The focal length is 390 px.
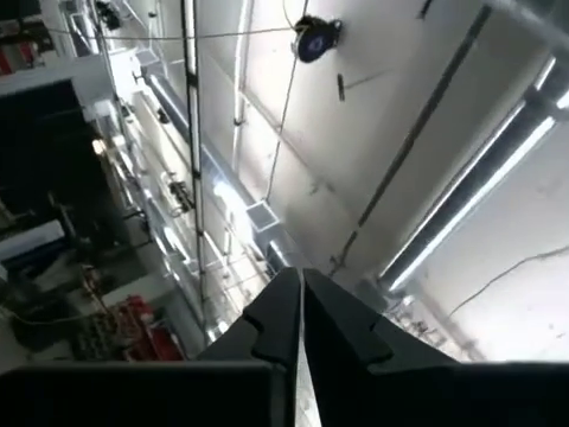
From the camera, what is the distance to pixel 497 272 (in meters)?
1.485

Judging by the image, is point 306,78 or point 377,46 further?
point 306,78

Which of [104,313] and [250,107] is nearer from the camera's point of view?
[250,107]

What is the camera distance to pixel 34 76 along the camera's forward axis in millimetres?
2889

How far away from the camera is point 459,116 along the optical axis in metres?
1.375

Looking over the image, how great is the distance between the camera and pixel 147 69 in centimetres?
301.9

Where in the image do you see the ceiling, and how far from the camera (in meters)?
(381, 107), 1.631 meters

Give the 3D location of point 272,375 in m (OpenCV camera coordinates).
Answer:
(-0.001, 0.014, 0.034)

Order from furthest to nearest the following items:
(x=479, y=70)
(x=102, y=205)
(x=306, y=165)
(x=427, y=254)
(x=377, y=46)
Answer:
(x=102, y=205)
(x=306, y=165)
(x=427, y=254)
(x=377, y=46)
(x=479, y=70)

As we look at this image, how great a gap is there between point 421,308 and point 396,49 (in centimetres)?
117.3

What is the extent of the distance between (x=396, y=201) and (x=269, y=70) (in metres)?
1.007

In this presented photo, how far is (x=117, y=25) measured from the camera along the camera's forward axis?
2.913m

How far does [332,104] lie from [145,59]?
188.1 centimetres

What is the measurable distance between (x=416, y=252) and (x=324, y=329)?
1.780 m

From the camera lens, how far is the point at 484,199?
55.94 inches

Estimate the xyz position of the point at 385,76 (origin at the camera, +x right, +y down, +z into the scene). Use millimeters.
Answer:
(402, -546, 1556)

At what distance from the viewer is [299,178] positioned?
2.282 meters

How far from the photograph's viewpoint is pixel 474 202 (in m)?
1.446
